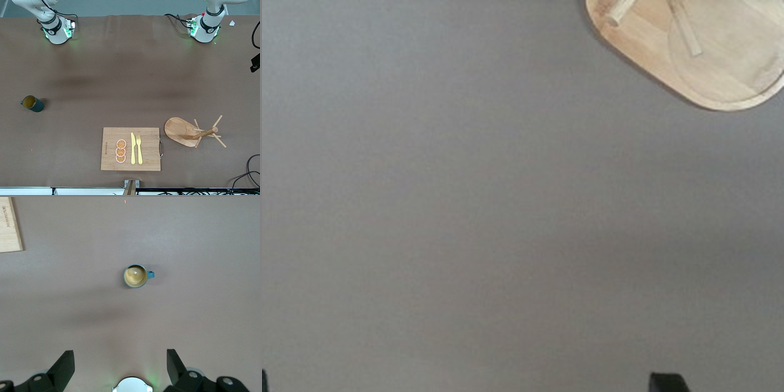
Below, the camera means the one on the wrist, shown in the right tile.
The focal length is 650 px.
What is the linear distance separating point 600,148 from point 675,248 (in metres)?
0.125

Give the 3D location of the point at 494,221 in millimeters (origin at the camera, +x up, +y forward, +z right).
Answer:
(-25, 639, -29)

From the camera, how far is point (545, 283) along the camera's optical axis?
0.652 m

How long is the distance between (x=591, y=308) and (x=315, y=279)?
0.279 metres

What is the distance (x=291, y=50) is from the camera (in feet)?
1.979

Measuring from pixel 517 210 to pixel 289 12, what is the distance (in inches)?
11.41

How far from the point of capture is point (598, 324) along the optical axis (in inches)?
26.01

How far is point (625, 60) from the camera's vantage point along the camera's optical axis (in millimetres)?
615

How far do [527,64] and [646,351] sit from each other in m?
0.314

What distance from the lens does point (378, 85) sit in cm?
61.2

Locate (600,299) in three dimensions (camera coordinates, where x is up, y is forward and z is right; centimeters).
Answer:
(-10.4, 65.6, 7.7)

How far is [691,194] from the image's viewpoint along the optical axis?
0.640 metres

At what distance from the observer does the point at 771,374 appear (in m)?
0.675

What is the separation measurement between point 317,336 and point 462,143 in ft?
0.810

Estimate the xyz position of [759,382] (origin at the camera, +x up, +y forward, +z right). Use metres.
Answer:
(-0.191, 0.677, 0.242)

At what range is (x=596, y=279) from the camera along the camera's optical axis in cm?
65.2

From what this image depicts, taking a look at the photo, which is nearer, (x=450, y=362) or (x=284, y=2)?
(x=284, y=2)

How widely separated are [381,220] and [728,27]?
0.381 meters

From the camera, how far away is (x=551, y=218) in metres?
0.640

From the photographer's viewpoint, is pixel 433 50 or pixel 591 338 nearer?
pixel 433 50

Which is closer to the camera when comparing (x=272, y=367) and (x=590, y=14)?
(x=590, y=14)
